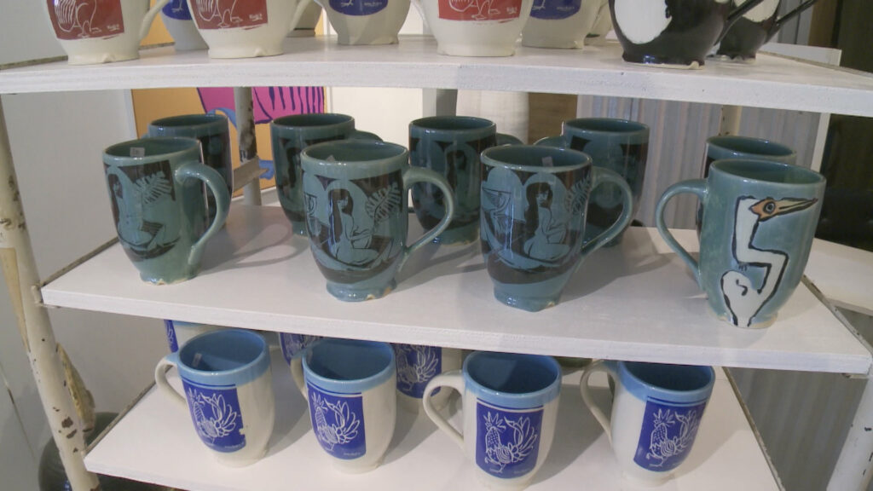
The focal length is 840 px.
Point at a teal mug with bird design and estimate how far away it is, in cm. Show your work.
Pixel: (750, 236)
Edge pixels: (734, 325), (764, 161)
Size in pixels = √((764 − 734)² + (325 − 161)²) = 167 px
Actual size ≈ 11.1 cm
Distance = focal length × actual size ÷ size in pixels = 840 × 11.1 ÷ 167 = 55.8 cm
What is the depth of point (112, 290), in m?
0.64
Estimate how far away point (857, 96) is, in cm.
50.0
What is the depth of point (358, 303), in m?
0.62
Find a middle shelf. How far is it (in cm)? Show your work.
Pixel: (464, 302)
Edge pixels: (42, 289), (867, 350)
Size in pixels = √((867 − 42)² + (350 − 289)²) = 827 px
Actual size ≈ 60.8 cm
Distance = focal length × actual size ÷ size in pixels = 840 × 60.8 ÷ 827 = 61.8 cm
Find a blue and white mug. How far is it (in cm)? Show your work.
Pixel: (226, 392)
Edge pixels: (204, 335), (252, 462)
Size in pixels = √((252 − 204)² + (462 − 335)²) = 136 px
Actual size ≈ 11.1 cm
Distance = focal length × actual size ÷ size in pixels = 840 × 11.1 ÷ 136 = 68.6 cm
